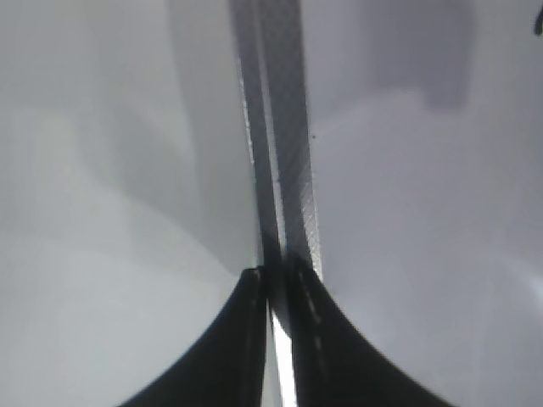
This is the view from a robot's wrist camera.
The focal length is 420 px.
Less than 20 cm between the lens and pixel (152,98)?
A: No
B: Yes
B: Yes
Depth-wise, pixel (516,305) or pixel (93,88): which comes first?
A: pixel (93,88)
B: pixel (516,305)
A: pixel (93,88)
whether pixel (118,381) is farther from the viewer than pixel (326,241)
A: Yes
B: No
A: Yes
